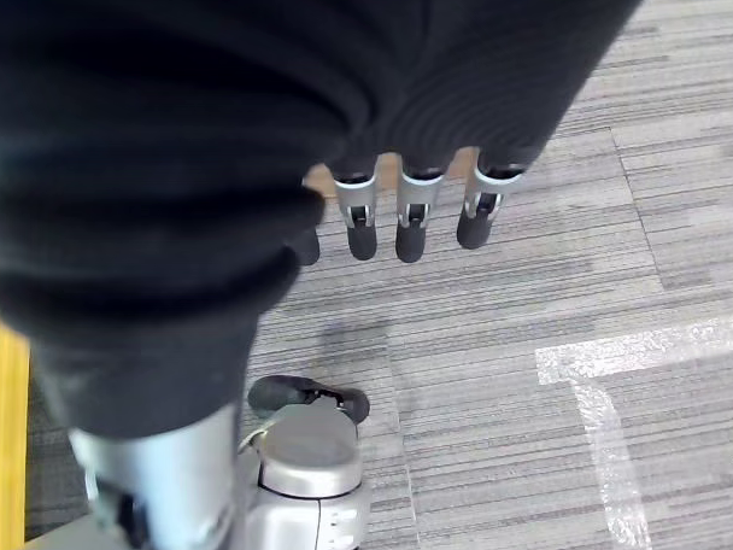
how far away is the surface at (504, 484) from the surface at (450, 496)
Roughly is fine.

They're about 9 cm apart.

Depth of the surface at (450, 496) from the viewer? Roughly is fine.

I'd estimate 60 cm.

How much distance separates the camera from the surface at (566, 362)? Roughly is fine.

Roughly 67 cm.

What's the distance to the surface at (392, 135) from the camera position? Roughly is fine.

Maybe 9 cm.

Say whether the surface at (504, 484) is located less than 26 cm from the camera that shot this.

no

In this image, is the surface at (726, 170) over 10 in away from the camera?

yes

